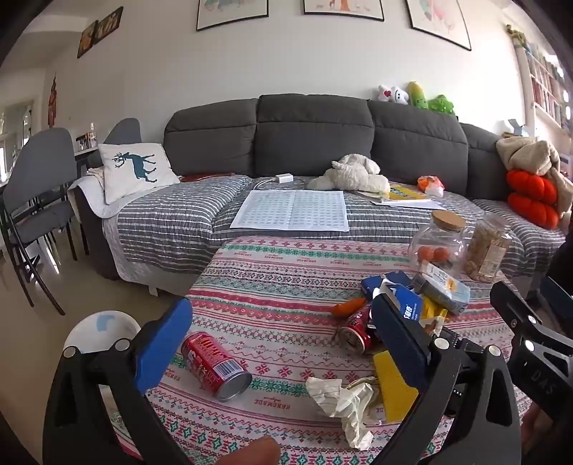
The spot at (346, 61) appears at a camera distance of 93.2 centimeters.
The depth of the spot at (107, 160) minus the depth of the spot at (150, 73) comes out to -35.6 centimeters.
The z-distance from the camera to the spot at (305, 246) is 50.5 centimeters.
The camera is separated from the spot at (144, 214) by 64.3 centimeters.
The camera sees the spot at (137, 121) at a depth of 107.8 centimeters.
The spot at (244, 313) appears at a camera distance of 33.6 centimeters.
